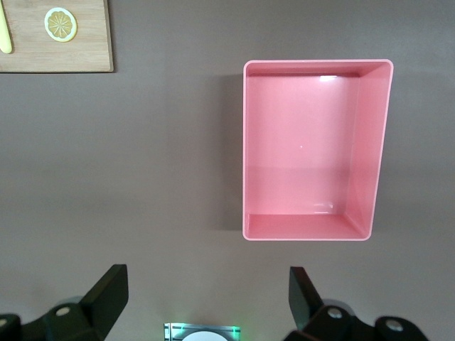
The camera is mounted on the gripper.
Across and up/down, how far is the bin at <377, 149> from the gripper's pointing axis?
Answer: Move the gripper 27.5 centimetres to the right and 6.1 centimetres up.
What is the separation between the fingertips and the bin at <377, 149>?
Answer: About 43.1 centimetres from the bin at <377, 149>.
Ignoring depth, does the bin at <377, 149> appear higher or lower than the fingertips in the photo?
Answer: The bin at <377, 149> is higher in the photo.
